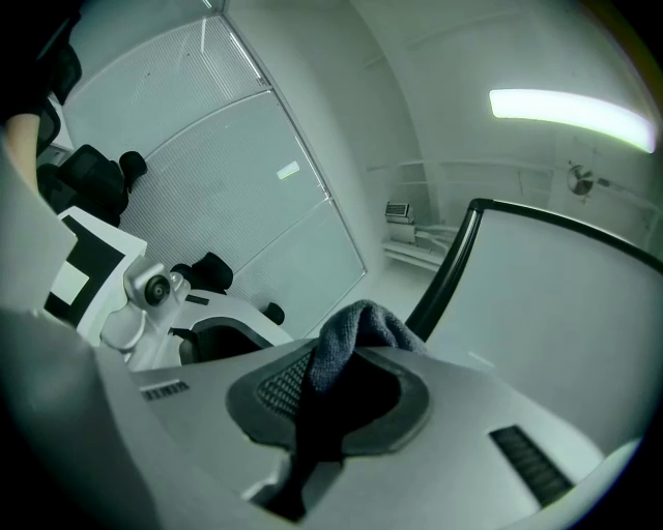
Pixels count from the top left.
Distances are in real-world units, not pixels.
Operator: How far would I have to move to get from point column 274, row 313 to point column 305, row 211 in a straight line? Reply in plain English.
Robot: About 100 cm, straight-line.
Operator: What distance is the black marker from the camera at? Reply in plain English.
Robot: There isn't a black marker in this view.
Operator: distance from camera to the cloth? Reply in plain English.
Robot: About 8 cm from the camera.
